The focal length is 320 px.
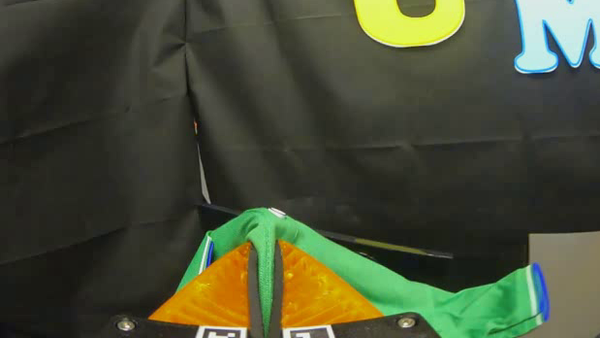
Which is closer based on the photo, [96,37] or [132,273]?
[96,37]

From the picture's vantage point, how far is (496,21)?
1.902ft

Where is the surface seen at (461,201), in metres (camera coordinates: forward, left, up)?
(0.787, -0.438, -0.120)

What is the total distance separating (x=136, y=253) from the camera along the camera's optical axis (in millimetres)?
830

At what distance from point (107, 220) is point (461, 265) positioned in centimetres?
102.6

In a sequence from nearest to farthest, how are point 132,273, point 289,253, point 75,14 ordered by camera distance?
point 289,253 → point 75,14 → point 132,273

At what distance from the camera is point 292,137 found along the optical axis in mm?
863

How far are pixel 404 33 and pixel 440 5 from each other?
12.8cm

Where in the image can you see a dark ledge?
(399, 248)

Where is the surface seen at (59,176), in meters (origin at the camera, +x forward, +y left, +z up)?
(0.647, 0.606, -0.056)

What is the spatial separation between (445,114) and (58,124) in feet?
3.20

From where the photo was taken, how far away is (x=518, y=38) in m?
0.57

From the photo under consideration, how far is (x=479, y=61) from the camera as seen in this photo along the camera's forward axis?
0.64 metres

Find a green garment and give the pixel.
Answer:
[419,306]

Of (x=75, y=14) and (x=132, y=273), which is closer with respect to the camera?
(x=75, y=14)

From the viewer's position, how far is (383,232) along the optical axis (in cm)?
90.2

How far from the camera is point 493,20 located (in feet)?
1.91

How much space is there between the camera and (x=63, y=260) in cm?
68.3

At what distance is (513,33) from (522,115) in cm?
22.7
